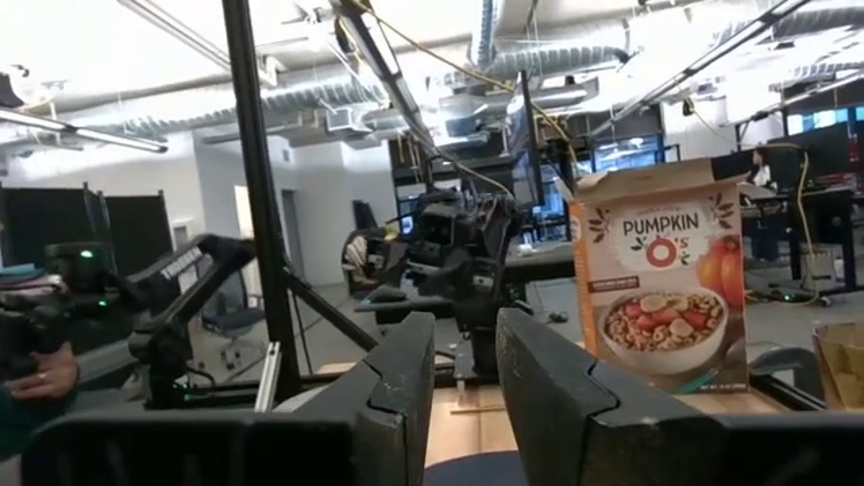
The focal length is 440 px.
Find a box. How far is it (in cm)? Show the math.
Position in the image: (655, 215)
Edge pixels: (578, 282), (742, 274)
Size in the image = √((742 − 578)² + (282 − 274)²) = 164 px
Real size ≈ 21.3 cm
Depth = focal length × real size / size in the image = 440 × 21.3 / 164 = 57.1 cm
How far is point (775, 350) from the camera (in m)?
0.613
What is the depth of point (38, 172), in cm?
421.2
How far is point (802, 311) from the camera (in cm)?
361.4
